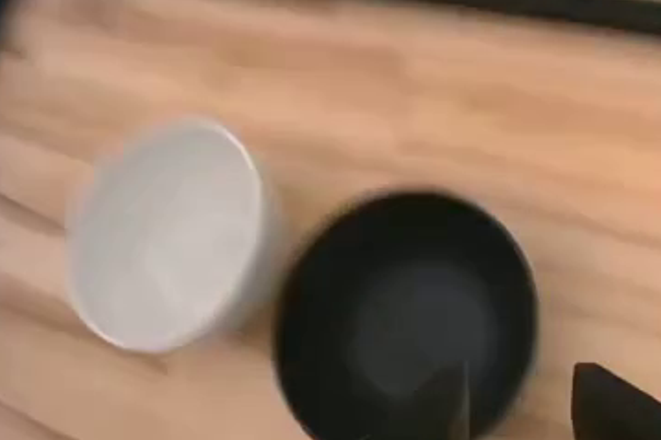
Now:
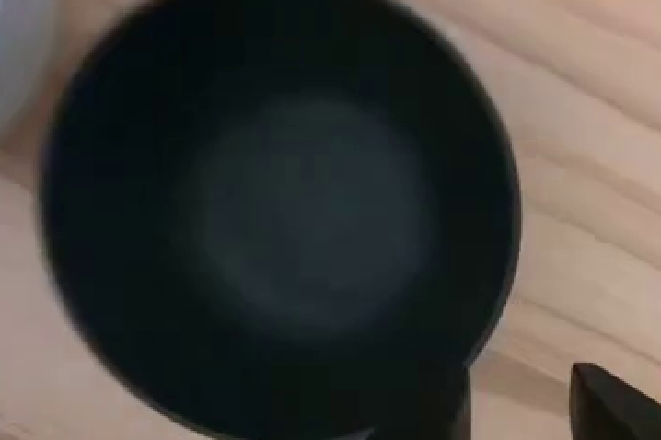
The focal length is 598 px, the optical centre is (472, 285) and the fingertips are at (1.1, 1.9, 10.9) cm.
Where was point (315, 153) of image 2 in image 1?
[425, 295]
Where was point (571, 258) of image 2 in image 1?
[613, 348]
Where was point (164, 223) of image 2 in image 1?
[337, 348]
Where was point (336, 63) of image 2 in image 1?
[435, 238]
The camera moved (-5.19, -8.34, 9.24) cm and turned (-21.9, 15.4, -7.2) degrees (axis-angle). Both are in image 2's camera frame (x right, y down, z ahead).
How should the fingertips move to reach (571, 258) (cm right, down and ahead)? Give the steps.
Match in image 1: (613, 348)
Lens distortion: small
Corrected for the turn = (613, 348) rotated by (21.9, -15.4, 7.2) degrees = (456, 123)
Parallax in y = 123 − 258 = -135 px
Pixels from centre = 123 − 285 = -162 px
Depth = (focal length × move down − pixels from centre × move ahead) ÷ parallax = (598 × (-8.34) − (-162) × 9.24) ÷ (-135) = (-4987.32 − (-1496.88)) ÷ (-135) = -3490.44 ÷ (-135) = 25.9 cm
Right of the camera = (x − centre x) × depth ÷ focal length = (571 − 472) × 25.9 ÷ 598 = 4.3 cm
Down from the camera = (y − centre y) × depth ÷ focal length = (258 − 285) × 25.9 ÷ 598 = -1.2 cm
Offset = (right, down, depth) − fingertips = (4.3, -1.2, 25.9) − (1.1, 1.9, 10.9) = (3.2, -3.1, 15.0) cm
Between the fingers? no
